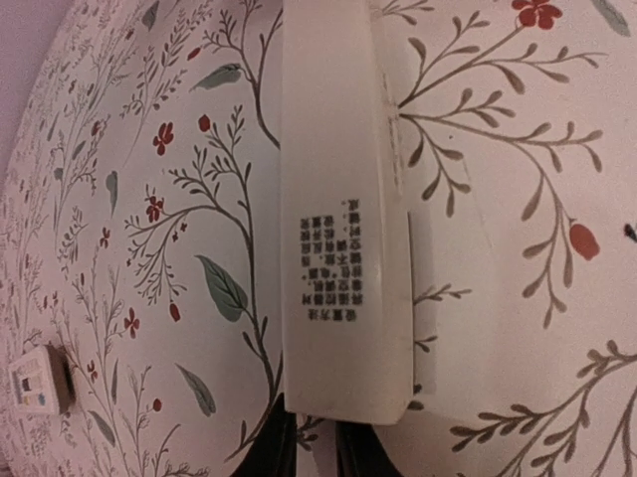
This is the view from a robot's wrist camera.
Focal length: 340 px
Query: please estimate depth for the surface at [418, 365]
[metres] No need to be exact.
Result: Roughly 0.09 m.
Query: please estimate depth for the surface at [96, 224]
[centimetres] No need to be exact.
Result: Its depth is about 17 cm.
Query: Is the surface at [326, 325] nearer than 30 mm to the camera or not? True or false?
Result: false
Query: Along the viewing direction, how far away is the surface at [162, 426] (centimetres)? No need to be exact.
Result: 13 cm.
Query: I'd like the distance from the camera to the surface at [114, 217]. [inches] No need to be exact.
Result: Maybe 6 in.
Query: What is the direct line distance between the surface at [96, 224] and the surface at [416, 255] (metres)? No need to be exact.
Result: Just about 0.18 m.
